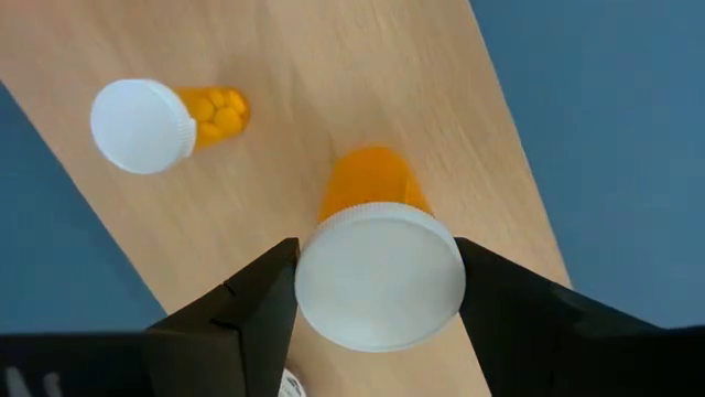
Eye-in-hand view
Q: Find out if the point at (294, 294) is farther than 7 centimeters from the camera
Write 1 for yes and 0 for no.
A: 1
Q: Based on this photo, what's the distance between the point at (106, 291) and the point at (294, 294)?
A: I get 24.1 centimeters.
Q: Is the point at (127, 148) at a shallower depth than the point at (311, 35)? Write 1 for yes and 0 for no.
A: 1
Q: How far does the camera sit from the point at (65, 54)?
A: Estimated at 16.0 centimeters.
